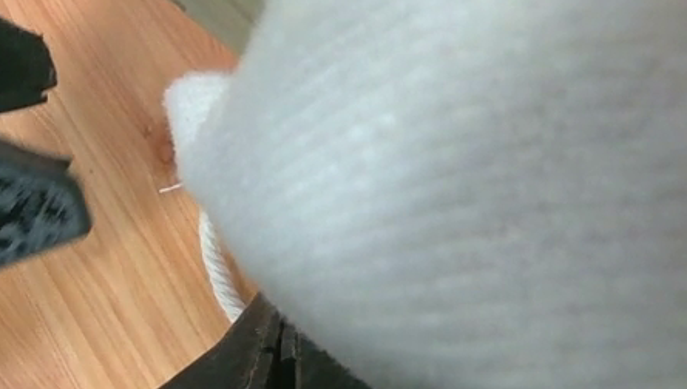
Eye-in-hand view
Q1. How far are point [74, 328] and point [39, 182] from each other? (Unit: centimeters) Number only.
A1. 10.3

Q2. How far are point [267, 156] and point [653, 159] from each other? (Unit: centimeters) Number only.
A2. 3.4

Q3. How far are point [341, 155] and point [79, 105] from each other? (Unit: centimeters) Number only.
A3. 16.0

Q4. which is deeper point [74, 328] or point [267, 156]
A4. point [74, 328]

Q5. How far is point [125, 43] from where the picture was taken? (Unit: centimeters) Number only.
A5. 19.6

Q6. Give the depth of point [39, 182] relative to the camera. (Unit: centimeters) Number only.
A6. 9.6

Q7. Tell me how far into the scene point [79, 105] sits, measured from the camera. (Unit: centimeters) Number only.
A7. 19.8

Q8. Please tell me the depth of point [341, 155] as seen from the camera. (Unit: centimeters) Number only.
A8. 6.1

